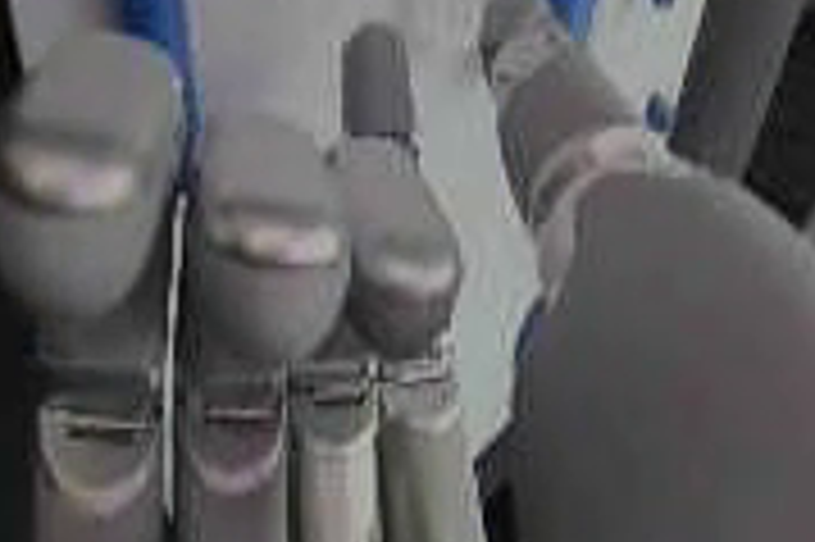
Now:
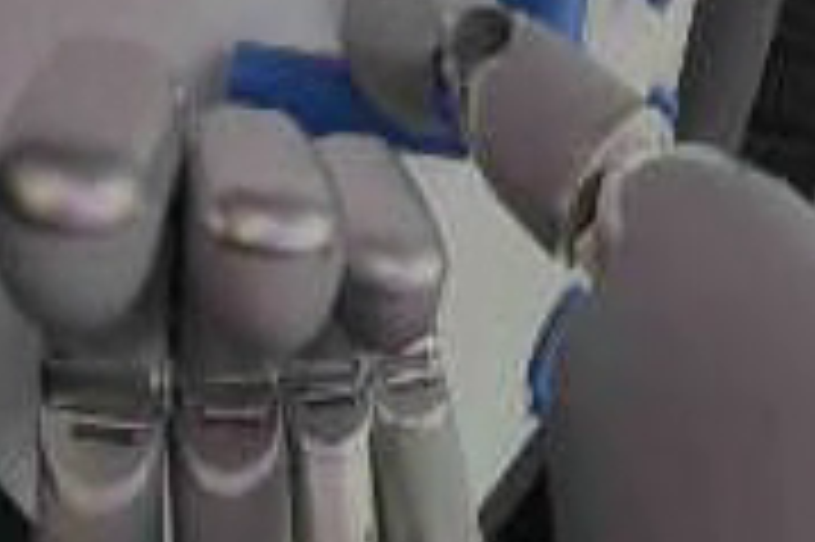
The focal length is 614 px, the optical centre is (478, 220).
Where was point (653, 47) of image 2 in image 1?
[657, 53]
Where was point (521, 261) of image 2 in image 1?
[520, 227]
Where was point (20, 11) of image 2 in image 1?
out of view
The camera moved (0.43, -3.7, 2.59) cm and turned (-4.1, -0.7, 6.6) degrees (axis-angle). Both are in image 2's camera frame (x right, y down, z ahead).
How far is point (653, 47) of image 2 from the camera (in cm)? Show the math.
Match in image 1: (657, 53)
Lens distortion: too large to triangulate
Depth by eye ≈ 31.8 cm
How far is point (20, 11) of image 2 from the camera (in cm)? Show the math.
Match in image 1: out of view, so can't triangulate
Depth by eye ≈ 8.2 cm
